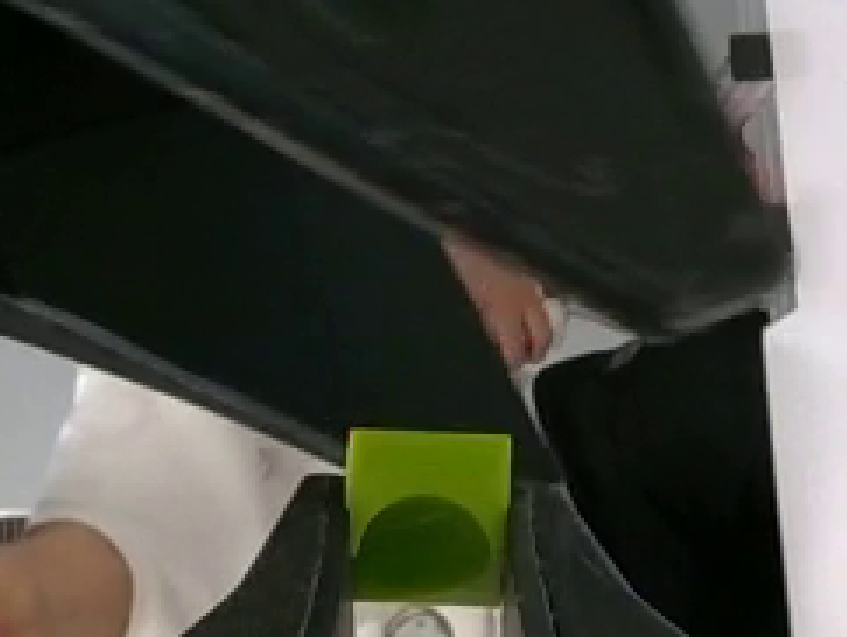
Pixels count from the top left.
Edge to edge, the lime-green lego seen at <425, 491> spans 15 millimetres.
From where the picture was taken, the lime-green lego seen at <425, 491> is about 131 millimetres away.
